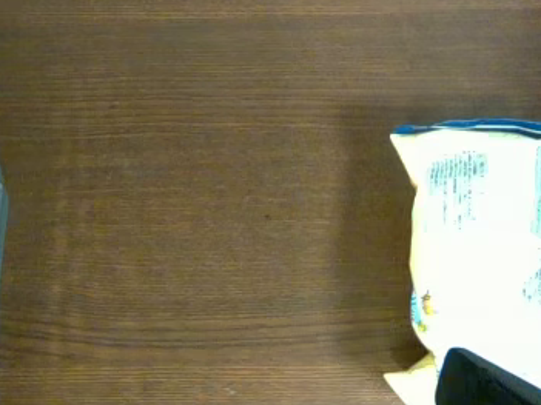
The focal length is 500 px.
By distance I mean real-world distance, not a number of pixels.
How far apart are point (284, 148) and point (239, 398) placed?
0.19 metres

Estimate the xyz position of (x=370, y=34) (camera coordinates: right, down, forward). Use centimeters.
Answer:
(8.2, -14.1, 43.6)

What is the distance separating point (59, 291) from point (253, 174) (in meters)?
0.17

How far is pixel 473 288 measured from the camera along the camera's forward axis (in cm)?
33.6

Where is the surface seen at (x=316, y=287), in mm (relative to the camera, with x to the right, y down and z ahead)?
(32, 63, 379)

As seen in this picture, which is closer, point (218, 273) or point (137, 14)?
point (218, 273)

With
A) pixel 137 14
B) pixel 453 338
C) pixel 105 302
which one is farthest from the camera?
pixel 137 14

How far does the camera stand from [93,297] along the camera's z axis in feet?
1.17

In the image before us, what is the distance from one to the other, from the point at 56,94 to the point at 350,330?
297 millimetres

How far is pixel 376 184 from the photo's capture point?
0.40 metres

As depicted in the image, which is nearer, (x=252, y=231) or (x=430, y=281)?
(x=430, y=281)

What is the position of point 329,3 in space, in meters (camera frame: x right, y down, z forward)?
(0.048, -0.170, 0.440)

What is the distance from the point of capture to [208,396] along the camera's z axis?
0.35 metres

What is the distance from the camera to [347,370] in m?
0.37

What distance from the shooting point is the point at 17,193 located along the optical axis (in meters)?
0.37

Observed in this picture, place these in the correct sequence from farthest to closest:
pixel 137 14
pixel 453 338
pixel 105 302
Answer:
pixel 137 14 > pixel 105 302 > pixel 453 338

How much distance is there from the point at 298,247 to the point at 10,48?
0.29 m

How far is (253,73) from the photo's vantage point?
41.7 cm

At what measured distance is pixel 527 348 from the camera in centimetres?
33.4

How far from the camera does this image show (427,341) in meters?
0.33

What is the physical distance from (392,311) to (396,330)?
0.01 m

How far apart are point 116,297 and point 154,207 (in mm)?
75
